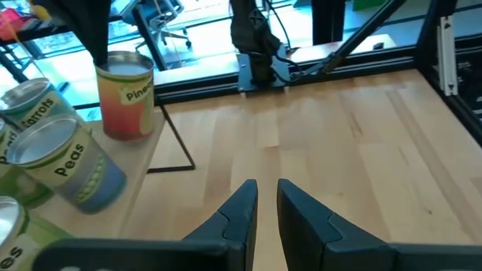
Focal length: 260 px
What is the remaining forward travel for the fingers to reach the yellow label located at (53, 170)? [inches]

Looks like 4.9 inches.

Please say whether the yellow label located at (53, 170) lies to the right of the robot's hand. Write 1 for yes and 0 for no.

0

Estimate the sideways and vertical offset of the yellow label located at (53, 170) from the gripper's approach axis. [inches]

It's 7.5 inches left and 2.0 inches down in the gripper's frame.

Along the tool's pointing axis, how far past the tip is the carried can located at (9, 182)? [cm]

16.4 centimetres or so.

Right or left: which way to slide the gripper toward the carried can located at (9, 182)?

From what I can see, left.

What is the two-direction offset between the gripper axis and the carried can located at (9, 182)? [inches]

The in-plane displacement from the gripper axis to the carried can located at (9, 182) amounts to 11.0 inches left and 3.4 inches down.

